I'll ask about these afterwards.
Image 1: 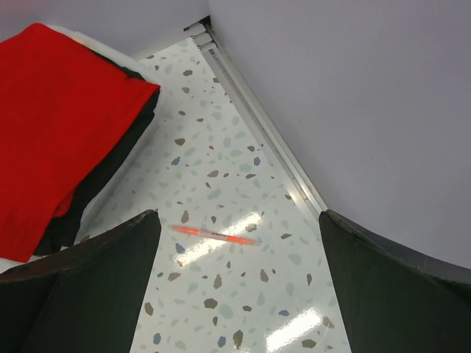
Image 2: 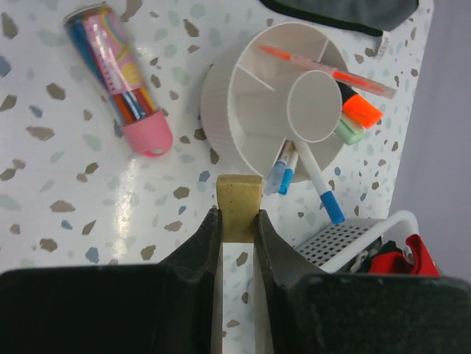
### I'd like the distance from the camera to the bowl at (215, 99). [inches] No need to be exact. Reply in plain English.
Estimated at 10in.

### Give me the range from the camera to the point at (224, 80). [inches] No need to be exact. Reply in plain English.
10in, roughly.

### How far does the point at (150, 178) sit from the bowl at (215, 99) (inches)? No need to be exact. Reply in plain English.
Around 5in.

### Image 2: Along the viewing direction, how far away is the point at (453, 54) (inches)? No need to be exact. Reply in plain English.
Approximately 19in.

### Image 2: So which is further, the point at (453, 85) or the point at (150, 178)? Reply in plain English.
The point at (453, 85), it's more distant.

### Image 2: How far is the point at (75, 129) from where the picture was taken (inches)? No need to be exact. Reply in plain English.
Close to 11in.

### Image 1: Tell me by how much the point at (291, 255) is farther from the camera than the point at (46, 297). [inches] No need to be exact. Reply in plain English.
Something like 16in.

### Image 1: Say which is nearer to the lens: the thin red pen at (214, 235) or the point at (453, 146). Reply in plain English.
the point at (453, 146)

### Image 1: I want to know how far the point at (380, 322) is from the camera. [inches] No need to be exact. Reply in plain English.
Looks like 3in.

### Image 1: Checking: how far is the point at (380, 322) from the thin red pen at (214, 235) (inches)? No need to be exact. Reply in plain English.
I'd say 16in.

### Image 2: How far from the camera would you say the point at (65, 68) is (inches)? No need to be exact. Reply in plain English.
Around 10in.

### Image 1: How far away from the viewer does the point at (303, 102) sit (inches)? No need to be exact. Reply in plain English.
17in from the camera.

